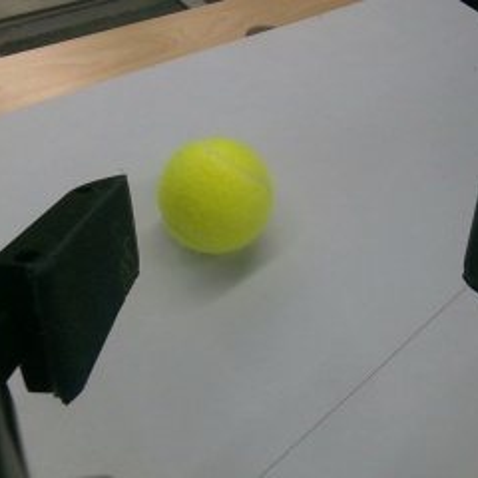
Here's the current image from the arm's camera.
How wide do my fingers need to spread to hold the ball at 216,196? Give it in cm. Approximately 6.2 cm
